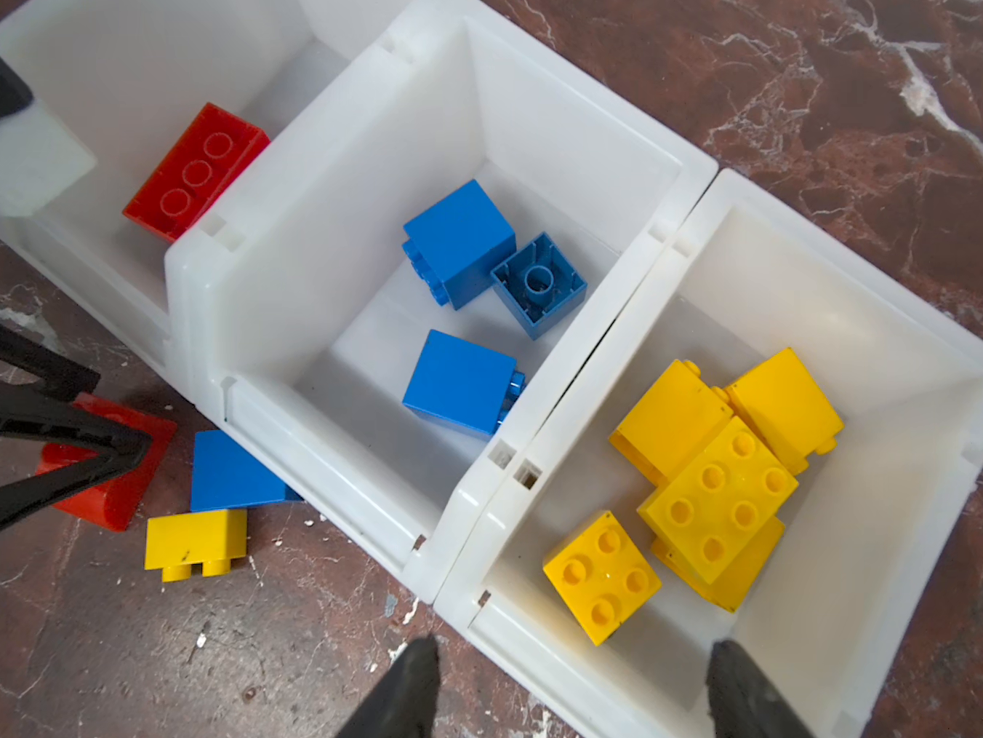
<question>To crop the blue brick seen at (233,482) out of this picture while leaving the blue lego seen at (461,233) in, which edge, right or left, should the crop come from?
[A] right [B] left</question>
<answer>B</answer>
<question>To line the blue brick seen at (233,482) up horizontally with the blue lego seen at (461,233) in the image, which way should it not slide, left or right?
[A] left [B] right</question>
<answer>A</answer>
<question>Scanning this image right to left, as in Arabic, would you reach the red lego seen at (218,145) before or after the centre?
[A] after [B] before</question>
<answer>A</answer>
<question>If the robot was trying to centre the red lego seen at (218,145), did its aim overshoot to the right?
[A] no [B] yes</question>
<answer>B</answer>
